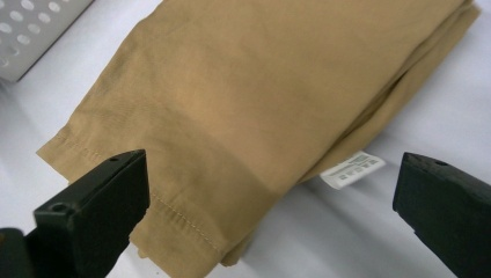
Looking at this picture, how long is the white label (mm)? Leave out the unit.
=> 27
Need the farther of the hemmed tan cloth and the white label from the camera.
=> hemmed tan cloth
